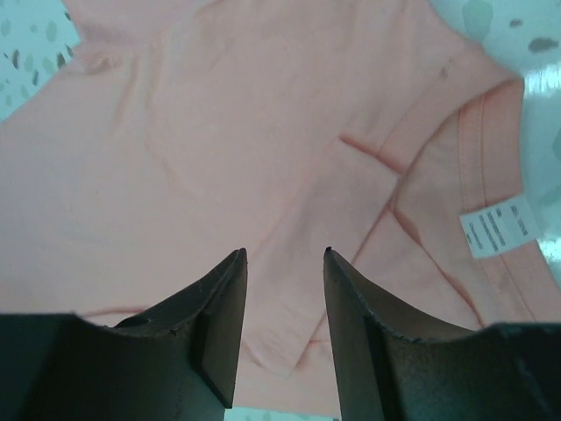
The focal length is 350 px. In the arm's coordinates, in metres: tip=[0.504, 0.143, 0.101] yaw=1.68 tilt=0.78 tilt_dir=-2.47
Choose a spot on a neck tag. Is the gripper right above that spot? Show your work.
Neck tag: pixel (500, 230)
Going straight down, the gripper lands at: (348, 216)
Gap right in the image ≈ 0.085 m
Gap up in the image ≈ 0.003 m
Image right, in the arm's axes = (cos(yaw), sin(yaw)) = (cos(1.68), sin(1.68)) = (-0.109, 0.994)
Image up, in the arm's axes = (-sin(yaw), cos(yaw)) = (-0.994, -0.109)
Move = gap right * image right + gap up * image up = 0.085 * (-0.109, 0.994) + 0.003 * (-0.994, -0.109) = (-0.012, 0.084) m
Target = tip + move = (0.504, 0.143) + (-0.012, 0.084) = (0.492, 0.227) m
Distance to move = sqrt((-0.012)^2 + 0.084^2) = 0.085 m
Lined up (within 0.02 m)? 0.085 >= 0.02, so no
